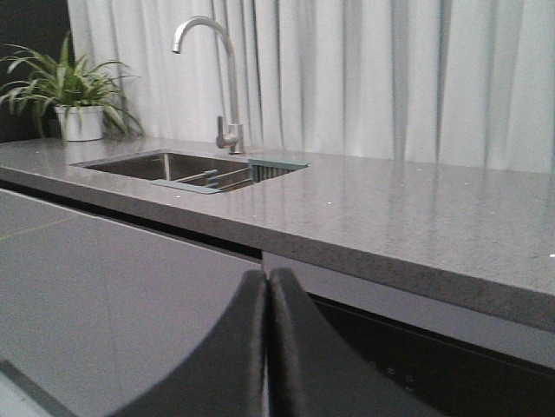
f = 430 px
Q: Range to the point at 14,22 in m? Reply in plain English.
A: Looks like 1.721 m.
Q: Judging from the image, how far is the potted plant at 75,90 from the tap at 233,94 in m? Reply in plain English.
A: I'd say 0.702 m.
Q: Where along the depth axis is the tap at 233,94, counting from the camera in m? Reply in plain English.
A: It's roughly 1.318 m from the lens.
Q: How far is the point at 381,294 from me, looking through this camera in m? Reply in plain English.
A: Somewhere near 0.576 m.
Q: What's the depth of the potted plant at 75,90 in this frame in m? Reply in plain English.
A: Roughly 1.635 m from the viewpoint.
Q: Depth of the point at 517,139 from the viewer in m? Reply in plain English.
A: I'd estimate 0.986 m.
Q: Work out which of the point at 62,272 and the point at 417,228 is closer to the camera. Reply in plain English.
A: Closer: the point at 417,228
Q: Distance from the point at 381,294 to the point at 517,139 in m? Reply in plain English.
A: About 0.640 m, straight-line.
